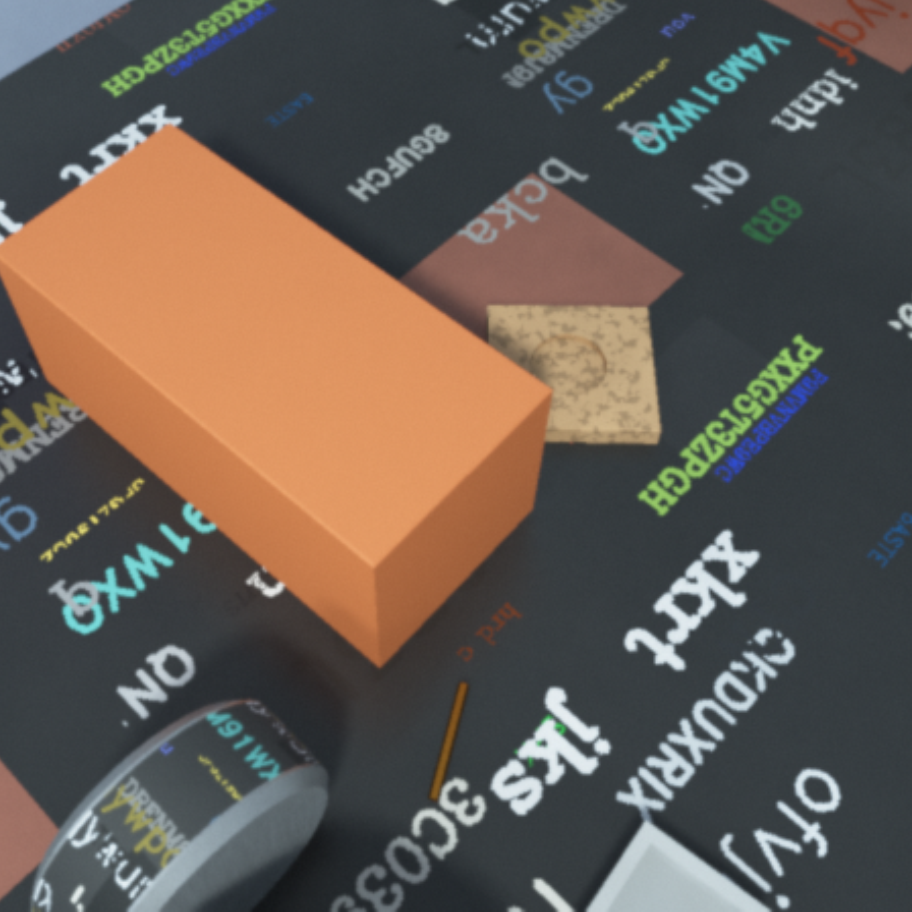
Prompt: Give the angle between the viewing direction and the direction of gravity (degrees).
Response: 31

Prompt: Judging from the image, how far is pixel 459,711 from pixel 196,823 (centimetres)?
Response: 12.2

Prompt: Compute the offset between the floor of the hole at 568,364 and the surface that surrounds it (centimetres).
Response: 0.4

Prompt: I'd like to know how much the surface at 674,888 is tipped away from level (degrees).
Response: 1

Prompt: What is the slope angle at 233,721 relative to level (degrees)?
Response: 44

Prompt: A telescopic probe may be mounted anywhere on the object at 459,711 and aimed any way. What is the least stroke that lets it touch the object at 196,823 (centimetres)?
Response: 4.0

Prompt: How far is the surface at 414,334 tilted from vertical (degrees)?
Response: 90

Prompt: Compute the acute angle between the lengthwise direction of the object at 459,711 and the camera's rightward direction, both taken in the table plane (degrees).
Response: 76

